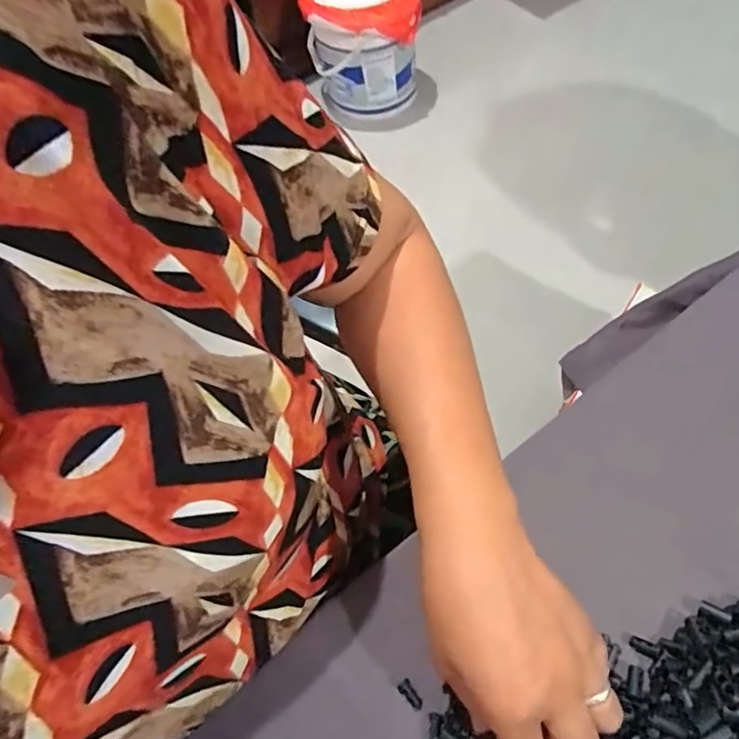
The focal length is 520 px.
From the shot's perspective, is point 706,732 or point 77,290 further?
point 706,732

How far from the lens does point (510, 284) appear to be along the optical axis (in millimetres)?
1146

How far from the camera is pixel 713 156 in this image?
4.405 ft

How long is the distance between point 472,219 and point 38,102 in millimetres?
1094

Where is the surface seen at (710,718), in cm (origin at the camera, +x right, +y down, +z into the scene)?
(18.3, 18.7, 24.5)

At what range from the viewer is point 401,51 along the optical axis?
1.341 m

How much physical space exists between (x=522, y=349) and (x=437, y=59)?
115.0 cm

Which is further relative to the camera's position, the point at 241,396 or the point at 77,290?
the point at 241,396

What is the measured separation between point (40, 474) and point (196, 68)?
0.155 meters

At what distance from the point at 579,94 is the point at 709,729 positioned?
1761mm

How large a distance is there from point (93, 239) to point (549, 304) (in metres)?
1.053

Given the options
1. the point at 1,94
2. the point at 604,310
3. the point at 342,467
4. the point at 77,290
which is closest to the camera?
the point at 1,94

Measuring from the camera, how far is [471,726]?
274 mm

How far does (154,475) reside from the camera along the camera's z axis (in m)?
0.220

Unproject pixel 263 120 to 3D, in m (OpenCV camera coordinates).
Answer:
(-0.042, -0.101, 0.230)

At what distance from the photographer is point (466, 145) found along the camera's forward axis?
1768mm

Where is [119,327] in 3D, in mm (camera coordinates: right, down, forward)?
(-88, -14, 201)

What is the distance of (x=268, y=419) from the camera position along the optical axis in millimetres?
241

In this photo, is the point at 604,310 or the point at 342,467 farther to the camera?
the point at 604,310

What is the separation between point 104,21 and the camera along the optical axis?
17.8cm

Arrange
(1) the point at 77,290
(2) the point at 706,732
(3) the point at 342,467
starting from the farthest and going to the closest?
(3) the point at 342,467 → (2) the point at 706,732 → (1) the point at 77,290

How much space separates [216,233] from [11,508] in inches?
4.83

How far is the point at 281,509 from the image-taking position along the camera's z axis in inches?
10.00
